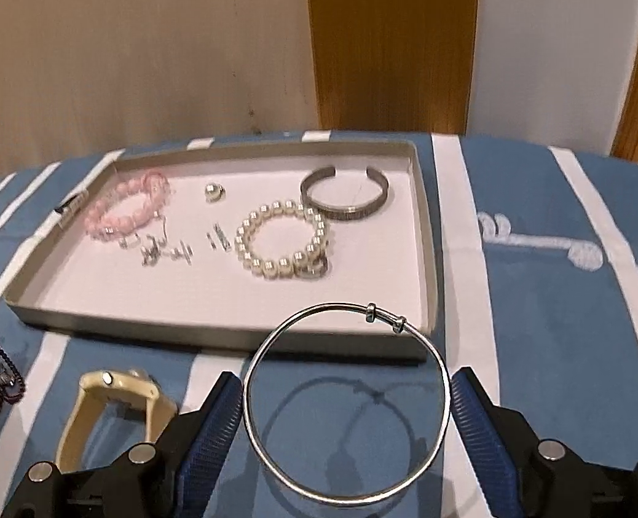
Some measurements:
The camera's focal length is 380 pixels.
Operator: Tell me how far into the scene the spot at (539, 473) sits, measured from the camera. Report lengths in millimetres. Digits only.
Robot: 62
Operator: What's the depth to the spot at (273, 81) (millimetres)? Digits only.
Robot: 396
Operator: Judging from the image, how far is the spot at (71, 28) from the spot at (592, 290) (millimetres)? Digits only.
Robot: 625
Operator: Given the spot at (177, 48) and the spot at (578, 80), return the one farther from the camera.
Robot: spot at (177, 48)
